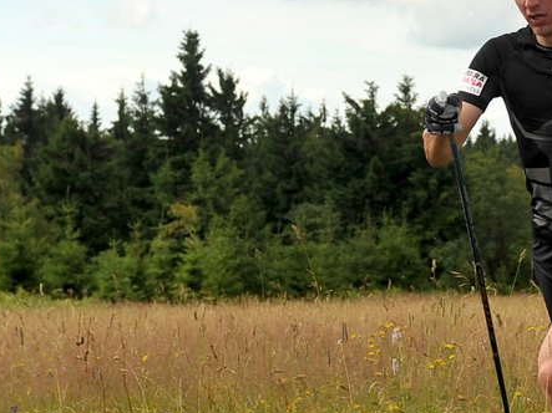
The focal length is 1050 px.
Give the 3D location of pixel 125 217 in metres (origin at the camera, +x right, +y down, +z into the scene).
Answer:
(-7.94, 0.56, 55.36)

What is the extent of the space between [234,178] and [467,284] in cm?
4393

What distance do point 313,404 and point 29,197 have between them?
54664 millimetres

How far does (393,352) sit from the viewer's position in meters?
7.22

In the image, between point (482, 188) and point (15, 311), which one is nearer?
point (15, 311)

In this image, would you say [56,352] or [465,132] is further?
[56,352]

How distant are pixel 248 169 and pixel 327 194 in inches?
450

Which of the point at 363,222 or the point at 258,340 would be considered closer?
the point at 258,340

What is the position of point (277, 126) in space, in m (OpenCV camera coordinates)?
(0.09, -5.43, 71.11)

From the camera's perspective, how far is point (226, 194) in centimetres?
5149

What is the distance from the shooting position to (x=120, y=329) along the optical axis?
27.0 feet

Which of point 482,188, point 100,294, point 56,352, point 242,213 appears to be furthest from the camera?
point 482,188

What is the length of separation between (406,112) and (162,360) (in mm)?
49547

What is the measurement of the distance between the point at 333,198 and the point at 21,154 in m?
21.2

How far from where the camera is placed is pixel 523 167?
501 centimetres

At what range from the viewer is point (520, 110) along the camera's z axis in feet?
15.6

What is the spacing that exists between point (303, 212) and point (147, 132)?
49.3 feet

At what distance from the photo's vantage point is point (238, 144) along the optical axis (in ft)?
224

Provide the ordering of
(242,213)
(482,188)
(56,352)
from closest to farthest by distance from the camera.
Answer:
(56,352)
(242,213)
(482,188)

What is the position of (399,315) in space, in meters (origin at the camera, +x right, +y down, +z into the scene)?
(1.08, 0.95, 9.15)

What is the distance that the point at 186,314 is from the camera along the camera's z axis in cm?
1087

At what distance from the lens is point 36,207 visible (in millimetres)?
53655

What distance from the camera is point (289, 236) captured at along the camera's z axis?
5036 centimetres
